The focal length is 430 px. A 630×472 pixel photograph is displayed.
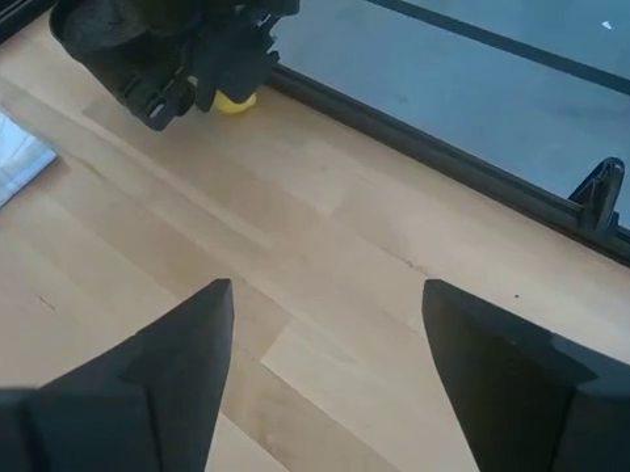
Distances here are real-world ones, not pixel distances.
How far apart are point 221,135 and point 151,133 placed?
80 mm

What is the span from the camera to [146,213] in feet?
1.356

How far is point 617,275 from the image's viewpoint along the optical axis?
35.9 centimetres

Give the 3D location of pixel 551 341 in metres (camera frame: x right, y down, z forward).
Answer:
(0.042, 0.019, 0.077)

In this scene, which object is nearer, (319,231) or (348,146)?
(319,231)

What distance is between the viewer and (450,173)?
41.1cm

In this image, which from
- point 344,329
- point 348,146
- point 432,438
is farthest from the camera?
point 348,146

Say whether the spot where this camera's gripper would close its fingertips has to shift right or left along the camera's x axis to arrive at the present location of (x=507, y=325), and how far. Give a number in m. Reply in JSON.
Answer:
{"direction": "right", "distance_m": 0.031}

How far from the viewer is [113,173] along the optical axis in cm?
43.7

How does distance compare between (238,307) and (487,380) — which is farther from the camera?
(238,307)

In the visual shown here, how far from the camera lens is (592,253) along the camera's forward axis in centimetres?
37.0

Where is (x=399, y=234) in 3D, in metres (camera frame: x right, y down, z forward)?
(0.076, -0.002, 0.389)

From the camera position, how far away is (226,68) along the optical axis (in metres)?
0.360

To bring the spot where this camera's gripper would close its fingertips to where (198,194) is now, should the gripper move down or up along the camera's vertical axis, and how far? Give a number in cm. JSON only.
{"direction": "up", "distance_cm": 6.0}

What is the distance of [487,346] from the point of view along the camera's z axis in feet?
0.258

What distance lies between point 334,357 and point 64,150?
14.52 inches

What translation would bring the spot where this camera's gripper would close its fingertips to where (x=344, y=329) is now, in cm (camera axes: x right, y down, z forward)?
(1.8, 5.9, 24.1)

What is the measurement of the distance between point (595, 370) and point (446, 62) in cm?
178.2

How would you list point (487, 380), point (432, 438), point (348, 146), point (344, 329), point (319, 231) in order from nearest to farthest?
point (487, 380)
point (432, 438)
point (344, 329)
point (319, 231)
point (348, 146)

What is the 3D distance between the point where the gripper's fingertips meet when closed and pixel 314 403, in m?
0.242

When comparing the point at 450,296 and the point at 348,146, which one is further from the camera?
the point at 348,146

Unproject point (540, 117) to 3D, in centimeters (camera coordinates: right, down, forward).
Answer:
(77.1, -40.8, 148.2)

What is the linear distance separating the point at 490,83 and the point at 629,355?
146.0 cm

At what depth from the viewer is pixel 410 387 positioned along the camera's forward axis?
0.327 meters

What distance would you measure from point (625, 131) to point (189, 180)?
155.9 centimetres

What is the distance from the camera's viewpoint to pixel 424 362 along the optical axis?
1.099ft

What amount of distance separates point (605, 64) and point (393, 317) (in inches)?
68.43
